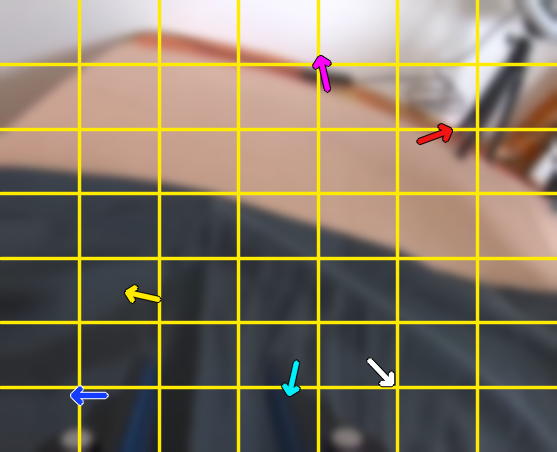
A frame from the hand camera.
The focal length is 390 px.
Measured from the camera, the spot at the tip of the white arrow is 7.5 inches away.
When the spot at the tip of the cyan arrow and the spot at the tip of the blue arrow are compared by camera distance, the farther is the spot at the tip of the blue arrow.
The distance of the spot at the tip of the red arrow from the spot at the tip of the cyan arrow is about 22.1 inches.
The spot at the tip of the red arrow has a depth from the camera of 21.5 inches.
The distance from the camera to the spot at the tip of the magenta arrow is 21.2 inches.
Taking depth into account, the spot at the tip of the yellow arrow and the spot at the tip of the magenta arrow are 18.9 inches apart.
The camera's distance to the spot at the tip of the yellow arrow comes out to 6.9 inches.
